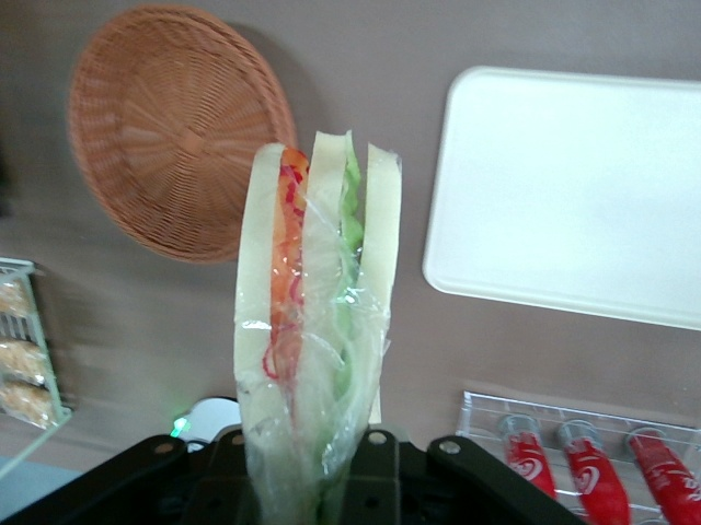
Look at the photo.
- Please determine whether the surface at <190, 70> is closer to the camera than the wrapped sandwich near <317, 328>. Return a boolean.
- False
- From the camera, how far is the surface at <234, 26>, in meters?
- 0.486m
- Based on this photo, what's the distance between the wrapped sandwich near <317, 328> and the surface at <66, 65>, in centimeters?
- 62.2cm
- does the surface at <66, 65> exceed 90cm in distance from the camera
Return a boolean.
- False
